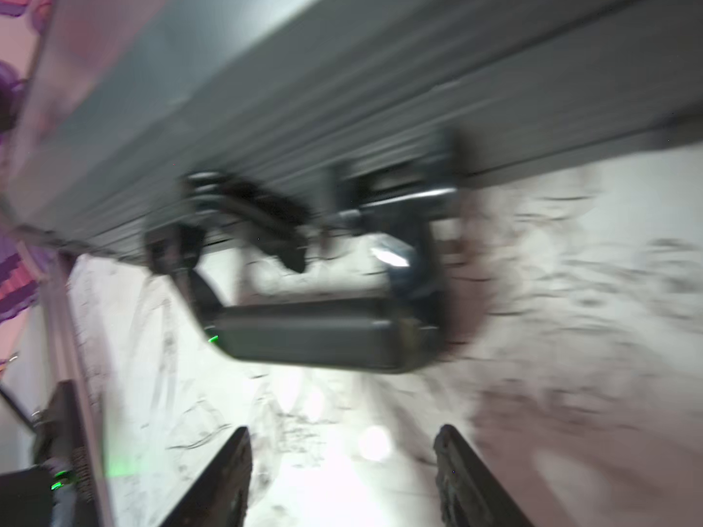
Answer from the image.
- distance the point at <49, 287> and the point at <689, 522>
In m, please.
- ~0.583 m
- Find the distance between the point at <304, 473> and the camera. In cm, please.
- ~14.0 cm
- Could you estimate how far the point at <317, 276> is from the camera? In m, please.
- ~0.159 m
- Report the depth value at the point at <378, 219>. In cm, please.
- ~9.5 cm
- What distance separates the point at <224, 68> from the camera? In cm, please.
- ~6.8 cm
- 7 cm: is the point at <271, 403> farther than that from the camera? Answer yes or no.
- yes
